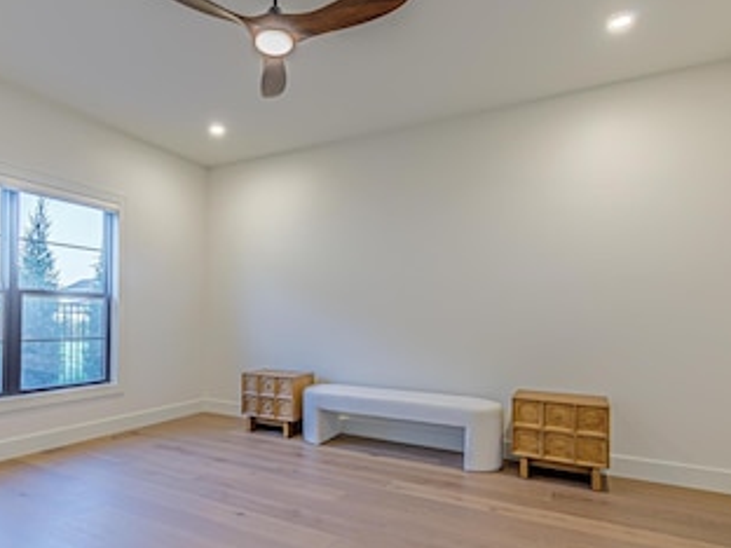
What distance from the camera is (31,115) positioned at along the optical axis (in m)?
3.42

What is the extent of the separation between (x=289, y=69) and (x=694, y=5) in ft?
7.21

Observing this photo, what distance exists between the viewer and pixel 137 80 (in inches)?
132

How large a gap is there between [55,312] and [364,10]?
319 cm

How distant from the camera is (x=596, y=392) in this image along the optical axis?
3842 mm

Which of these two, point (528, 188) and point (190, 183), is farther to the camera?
point (190, 183)

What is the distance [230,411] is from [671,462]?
3.62m

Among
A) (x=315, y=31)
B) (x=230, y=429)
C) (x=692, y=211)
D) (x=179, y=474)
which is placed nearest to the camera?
(x=315, y=31)

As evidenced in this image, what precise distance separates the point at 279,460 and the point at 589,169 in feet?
9.92

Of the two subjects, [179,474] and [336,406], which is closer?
[179,474]

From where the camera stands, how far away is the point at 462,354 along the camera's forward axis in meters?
4.18

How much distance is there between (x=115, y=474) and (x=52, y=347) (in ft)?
4.35

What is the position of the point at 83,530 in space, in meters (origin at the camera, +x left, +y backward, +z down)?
(1.41, -2.18, 1.27)

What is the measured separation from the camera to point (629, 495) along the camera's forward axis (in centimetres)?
334

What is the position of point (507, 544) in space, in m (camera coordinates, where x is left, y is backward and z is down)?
(-0.62, -2.49, 1.30)

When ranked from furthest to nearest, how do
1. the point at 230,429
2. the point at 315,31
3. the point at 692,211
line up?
the point at 230,429, the point at 692,211, the point at 315,31

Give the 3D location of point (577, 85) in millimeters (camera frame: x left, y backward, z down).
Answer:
(-1365, -3933, -1279)

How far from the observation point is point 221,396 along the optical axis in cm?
507

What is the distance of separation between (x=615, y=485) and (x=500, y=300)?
1.42 m

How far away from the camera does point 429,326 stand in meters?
4.30

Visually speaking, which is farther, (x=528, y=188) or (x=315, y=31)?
(x=528, y=188)

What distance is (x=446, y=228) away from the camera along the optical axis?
432 cm

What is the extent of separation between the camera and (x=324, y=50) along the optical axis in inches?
124
